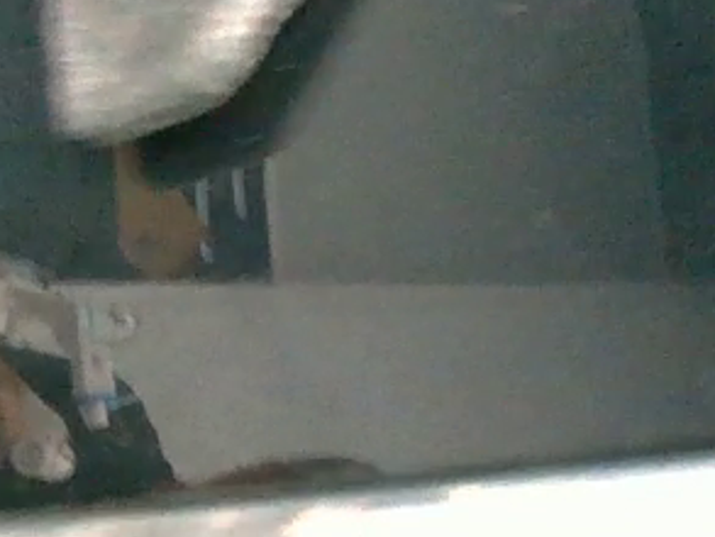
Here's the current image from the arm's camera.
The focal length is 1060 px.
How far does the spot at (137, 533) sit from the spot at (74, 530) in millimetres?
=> 5 mm.
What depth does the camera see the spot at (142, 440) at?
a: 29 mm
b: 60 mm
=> b: 60 mm
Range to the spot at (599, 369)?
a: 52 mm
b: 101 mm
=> a: 52 mm
